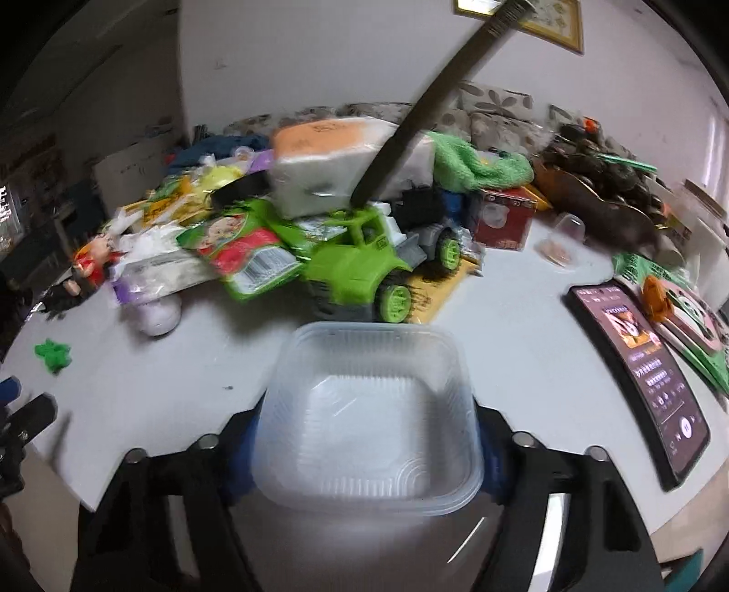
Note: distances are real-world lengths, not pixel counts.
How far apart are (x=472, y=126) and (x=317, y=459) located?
1.783 meters

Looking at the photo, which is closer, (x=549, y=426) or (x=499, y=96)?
(x=549, y=426)

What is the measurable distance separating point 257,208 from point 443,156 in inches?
5.50

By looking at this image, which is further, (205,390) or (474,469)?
(205,390)

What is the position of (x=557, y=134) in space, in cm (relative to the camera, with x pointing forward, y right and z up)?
(35.4, 36.2, 34.7)

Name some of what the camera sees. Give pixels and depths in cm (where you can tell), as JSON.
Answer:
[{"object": "clear plastic tray", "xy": [369, 419]}, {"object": "white bench", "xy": [515, 328], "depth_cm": 15.2}, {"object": "green toy truck", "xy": [365, 269], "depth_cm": 11.7}]

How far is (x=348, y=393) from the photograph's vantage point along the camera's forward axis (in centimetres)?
12.0

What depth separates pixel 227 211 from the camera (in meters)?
0.164

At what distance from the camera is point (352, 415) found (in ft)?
0.370

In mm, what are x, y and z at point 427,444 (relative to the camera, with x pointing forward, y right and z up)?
(103, 24, -51)

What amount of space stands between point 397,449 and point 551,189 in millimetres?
347

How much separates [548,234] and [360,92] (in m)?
1.673

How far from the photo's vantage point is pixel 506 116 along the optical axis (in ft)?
4.048

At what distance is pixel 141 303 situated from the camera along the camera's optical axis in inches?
4.81

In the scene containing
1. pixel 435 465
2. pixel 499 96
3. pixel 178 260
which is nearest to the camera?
pixel 435 465

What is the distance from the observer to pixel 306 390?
11.8cm

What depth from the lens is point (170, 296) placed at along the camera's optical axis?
0.477 feet

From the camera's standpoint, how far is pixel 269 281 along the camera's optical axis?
0.422ft
